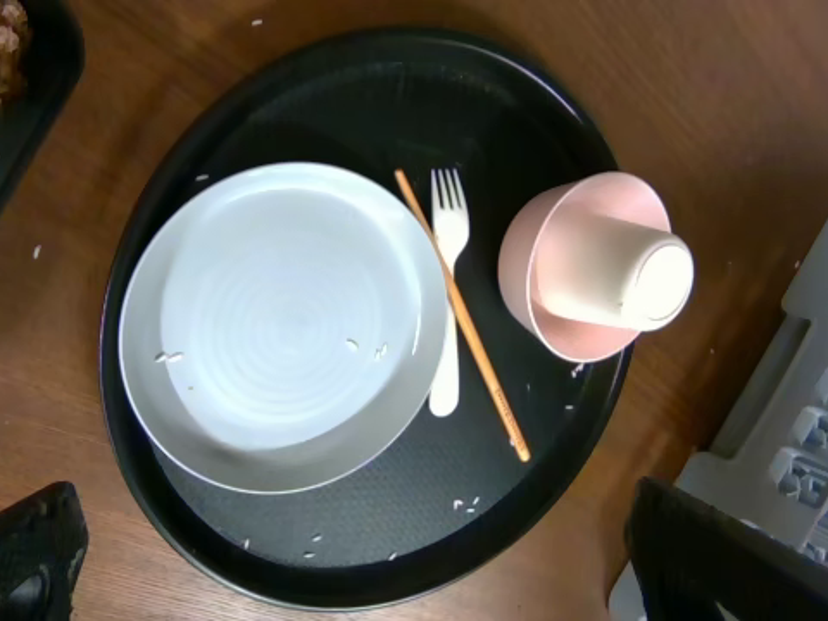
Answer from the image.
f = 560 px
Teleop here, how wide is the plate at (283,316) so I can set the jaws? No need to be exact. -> I'd put it at 18 cm.
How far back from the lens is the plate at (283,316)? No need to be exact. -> Roughly 32 cm.
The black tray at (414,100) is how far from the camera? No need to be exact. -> It's 32 cm away.
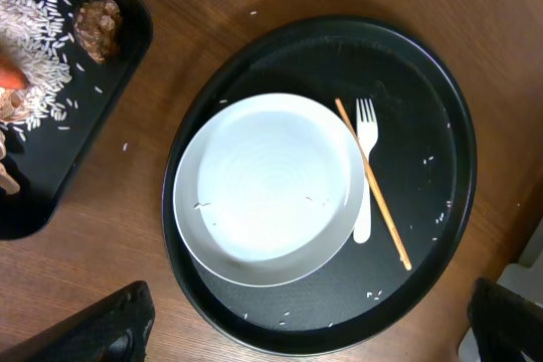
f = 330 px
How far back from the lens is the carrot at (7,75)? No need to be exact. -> Roughly 22 cm.
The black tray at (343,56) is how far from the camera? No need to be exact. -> It's 32 cm away.
